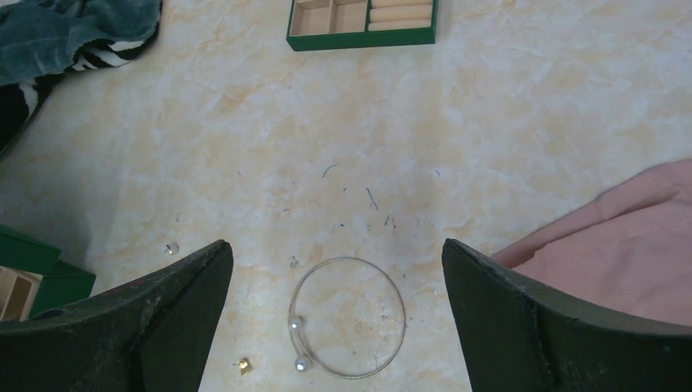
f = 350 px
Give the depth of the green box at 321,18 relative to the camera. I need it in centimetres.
39.6
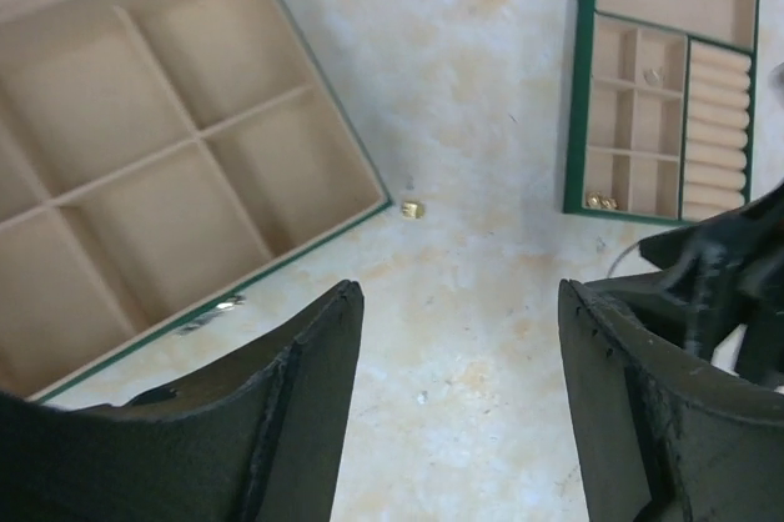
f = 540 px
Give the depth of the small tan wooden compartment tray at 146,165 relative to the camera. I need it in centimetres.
29.4
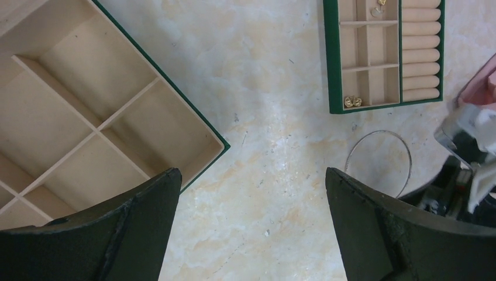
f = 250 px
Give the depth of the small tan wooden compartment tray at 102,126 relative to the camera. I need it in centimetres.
21.4
